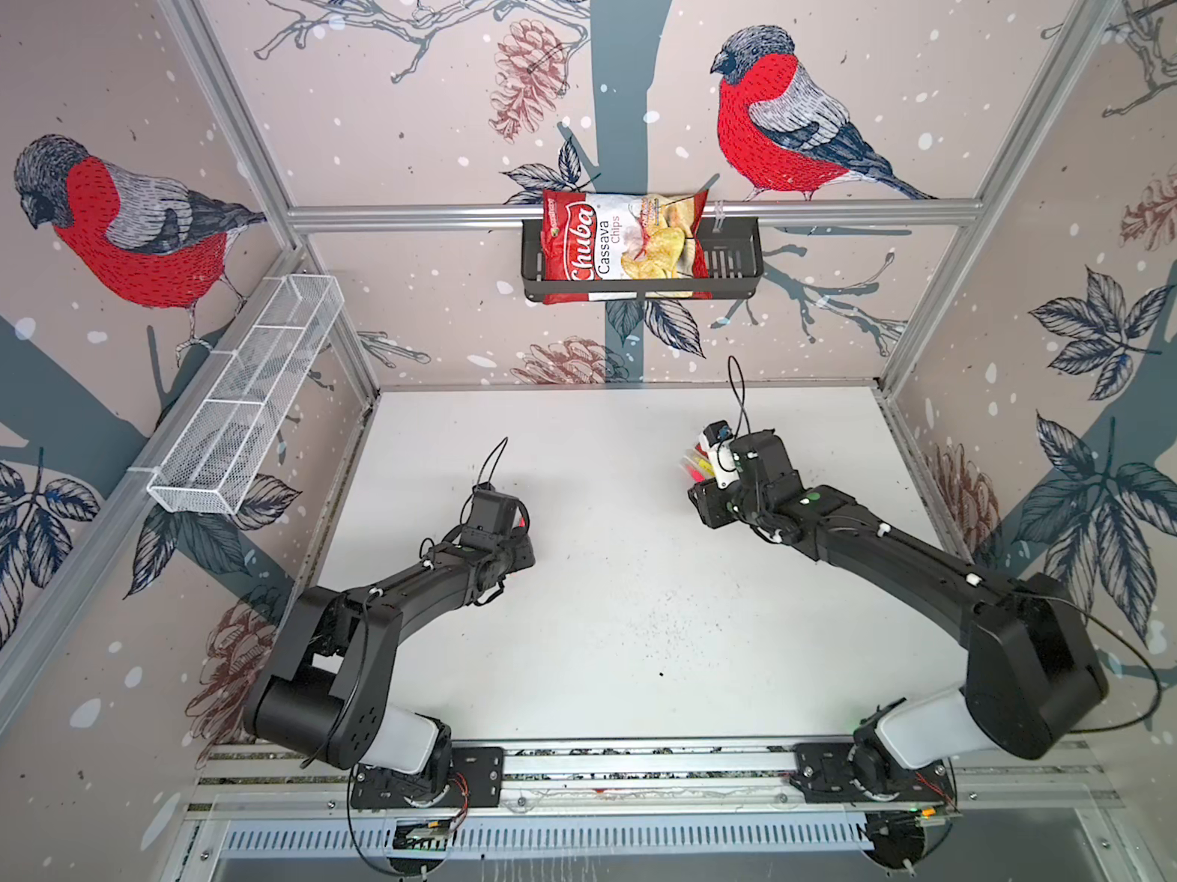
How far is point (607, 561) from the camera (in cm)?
95.7
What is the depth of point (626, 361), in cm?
123.4
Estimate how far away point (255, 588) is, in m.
0.886
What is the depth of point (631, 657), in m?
0.859
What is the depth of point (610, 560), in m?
0.957
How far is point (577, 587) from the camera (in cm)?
95.3
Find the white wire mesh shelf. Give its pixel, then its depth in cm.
(286, 331), 89.2 cm
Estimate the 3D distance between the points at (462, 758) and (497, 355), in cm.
77.4
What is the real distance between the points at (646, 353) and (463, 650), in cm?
70.3
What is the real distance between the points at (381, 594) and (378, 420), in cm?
75.8
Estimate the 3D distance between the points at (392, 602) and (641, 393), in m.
0.858
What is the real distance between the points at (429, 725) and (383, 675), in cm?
23.1
